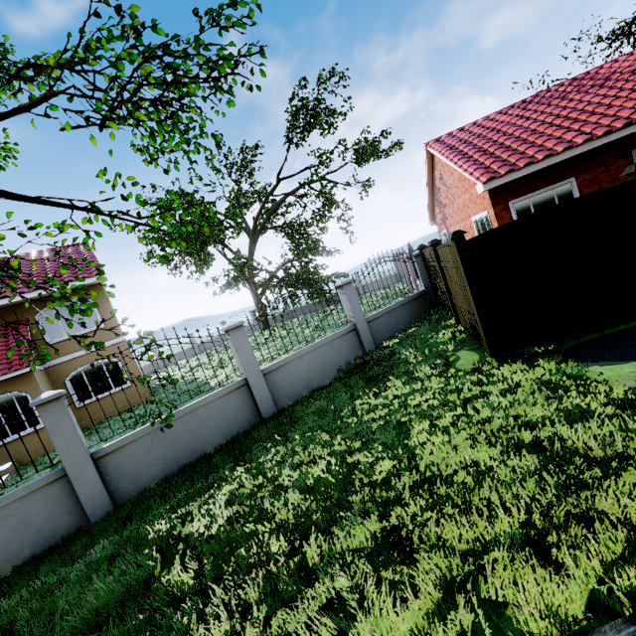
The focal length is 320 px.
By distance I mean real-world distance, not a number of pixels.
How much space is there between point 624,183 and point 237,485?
327 inches

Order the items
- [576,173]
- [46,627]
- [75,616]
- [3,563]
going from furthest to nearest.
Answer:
1. [576,173]
2. [3,563]
3. [75,616]
4. [46,627]

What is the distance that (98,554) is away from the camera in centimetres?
471

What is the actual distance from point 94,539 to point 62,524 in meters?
1.13

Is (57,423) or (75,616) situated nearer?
(75,616)

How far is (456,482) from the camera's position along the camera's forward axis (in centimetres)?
366

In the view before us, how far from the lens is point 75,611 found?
3.60m

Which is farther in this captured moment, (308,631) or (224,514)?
(224,514)

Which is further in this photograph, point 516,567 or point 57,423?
point 57,423

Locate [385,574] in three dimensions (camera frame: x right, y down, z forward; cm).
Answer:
(62, 239, 295)

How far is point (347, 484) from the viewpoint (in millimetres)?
4312

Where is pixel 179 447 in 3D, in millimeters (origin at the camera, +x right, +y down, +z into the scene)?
(-2999, 2805, 6879)

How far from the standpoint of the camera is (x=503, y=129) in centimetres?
1252

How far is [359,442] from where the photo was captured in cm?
528

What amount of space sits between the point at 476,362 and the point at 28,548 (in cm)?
883

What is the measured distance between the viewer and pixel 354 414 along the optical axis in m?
6.42

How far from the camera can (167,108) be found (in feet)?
20.2

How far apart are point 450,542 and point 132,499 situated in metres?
6.14

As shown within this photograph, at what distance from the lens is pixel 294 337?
18.9 meters

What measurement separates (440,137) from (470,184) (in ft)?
14.7

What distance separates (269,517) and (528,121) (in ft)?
50.2

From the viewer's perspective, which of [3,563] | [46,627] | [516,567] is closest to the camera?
[516,567]

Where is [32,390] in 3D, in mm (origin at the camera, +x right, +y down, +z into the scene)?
(-10592, 2671, 11789)
